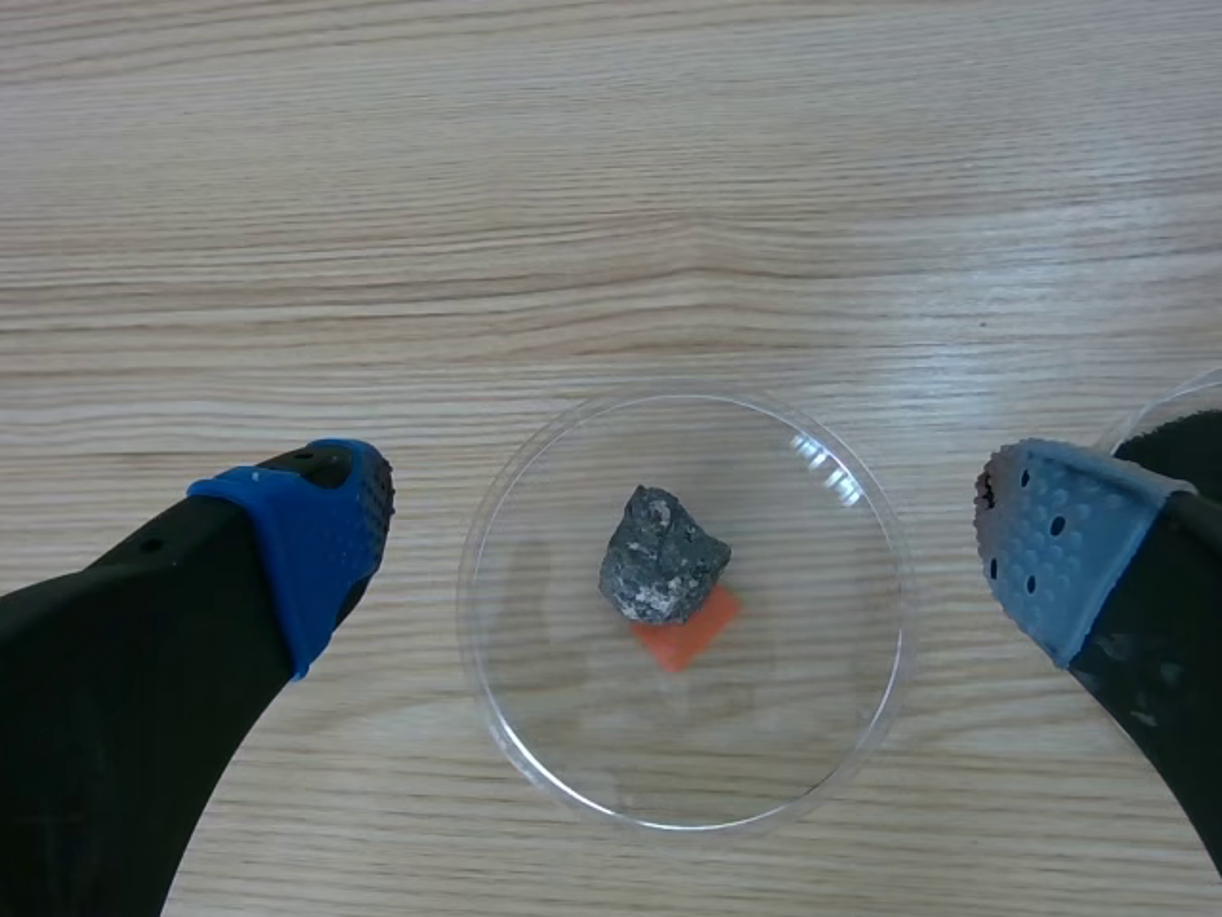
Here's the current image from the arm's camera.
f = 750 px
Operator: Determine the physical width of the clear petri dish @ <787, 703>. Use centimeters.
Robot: 9.7
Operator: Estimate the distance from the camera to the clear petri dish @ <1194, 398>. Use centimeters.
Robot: 15.8
